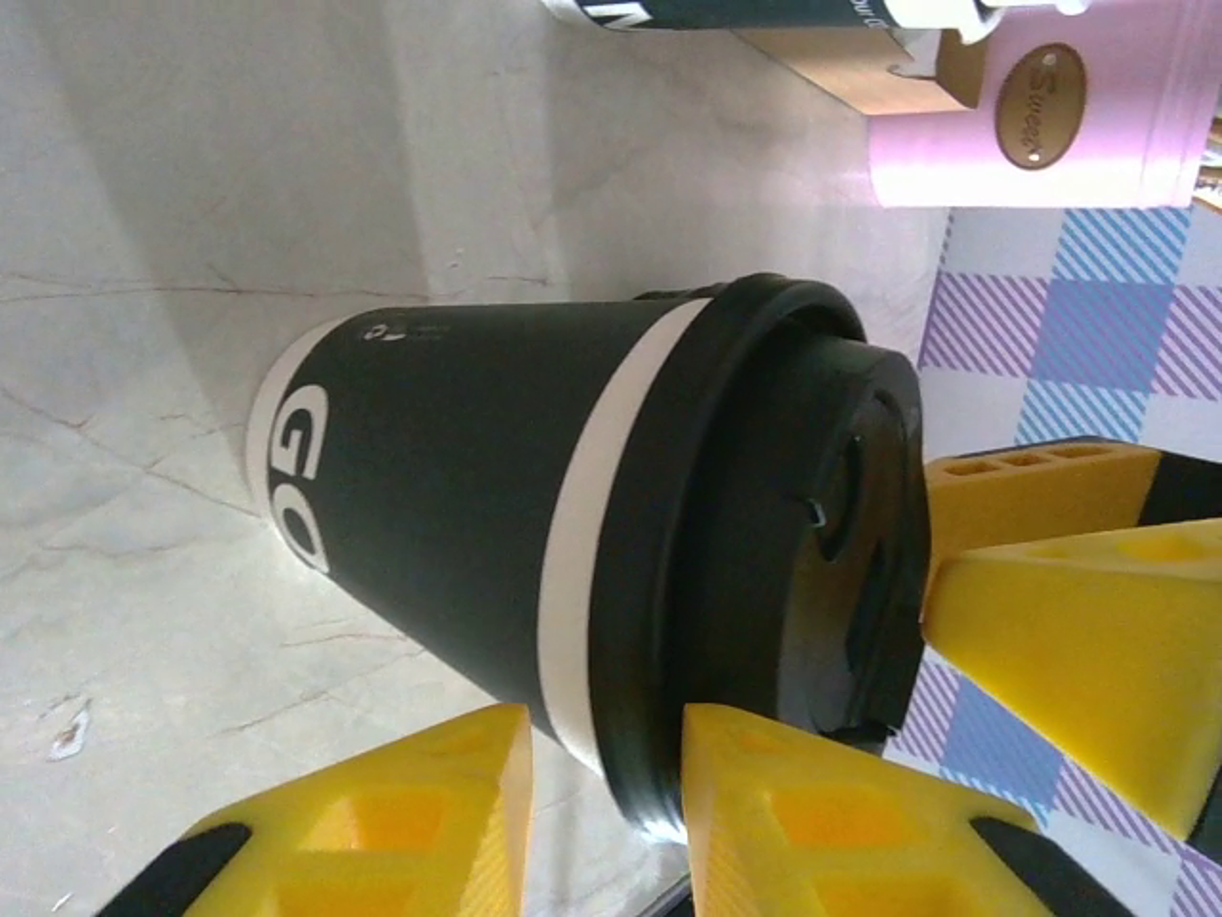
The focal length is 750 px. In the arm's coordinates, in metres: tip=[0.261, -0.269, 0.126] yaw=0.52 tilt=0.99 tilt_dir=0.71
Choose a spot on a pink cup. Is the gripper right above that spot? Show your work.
Pink cup: pixel (1152, 52)
Spot straight below the gripper: (593, 739)
Gap right in the picture ≈ 0.398 m
Gap up in the picture ≈ 0.138 m
Picture right, in the arm's axes = (cos(yaw), sin(yaw)) = (cos(0.52), sin(0.52)) = (0.868, 0.497)
Picture up, in the arm's axes = (-sin(yaw), cos(yaw)) = (-0.497, 0.868)
Move = gap right × picture right + gap up × picture up = 0.398 × (0.868, 0.497) + 0.138 × (-0.497, 0.868) = (0.277, 0.318) m
New position = tip + move = (0.261, -0.269) + (0.277, 0.318) = (0.538, 0.049) m
Distance to move = √(0.277² + 0.318²) = 0.422 m
Lined up (within 0.02 m)? 0.422 ≥ 0.02, so no
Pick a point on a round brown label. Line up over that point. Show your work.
Round brown label: pixel (1041, 100)
Spot straight below the gripper: (593, 739)
Gap right in the picture ≈ 0.398 m
Gap up in the picture ≈ 0.123 m
Picture right, in the arm's axes = (cos(yaw), sin(yaw)) = (cos(0.52), sin(0.52)) = (0.868, 0.497)
Picture up, in the arm's axes = (-sin(yaw), cos(yaw)) = (-0.497, 0.868)
Move = gap right × picture right + gap up × picture up = 0.398 × (0.868, 0.497) + 0.123 × (-0.497, 0.868) = (0.284, 0.305) m
New position = tip + move = (0.261, -0.269) + (0.284, 0.305) = (0.545, 0.036) m
Distance to move = √(0.284² + 0.305²) = 0.417 m
Lined up before the move (within 0.02 m)? 0.417 ≥ 0.02, so no
